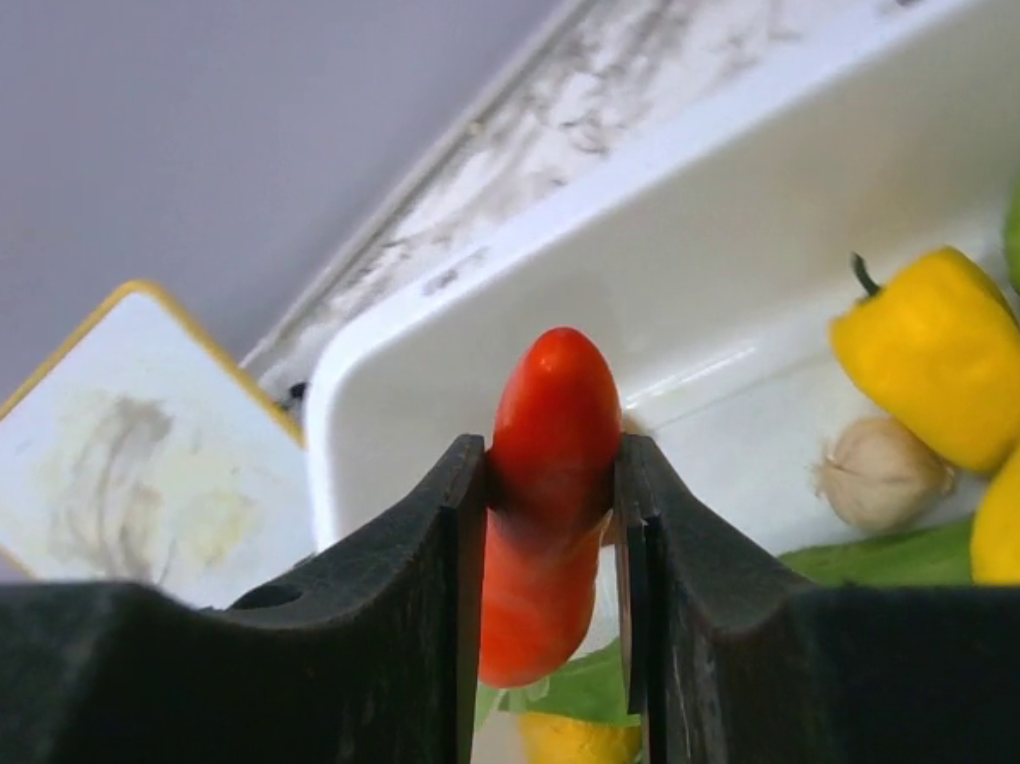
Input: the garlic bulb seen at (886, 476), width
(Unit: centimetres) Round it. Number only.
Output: 4
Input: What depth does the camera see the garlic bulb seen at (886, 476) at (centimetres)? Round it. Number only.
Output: 31
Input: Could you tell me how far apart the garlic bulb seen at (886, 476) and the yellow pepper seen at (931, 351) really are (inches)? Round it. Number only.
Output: 2
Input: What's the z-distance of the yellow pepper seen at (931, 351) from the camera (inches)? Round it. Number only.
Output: 11
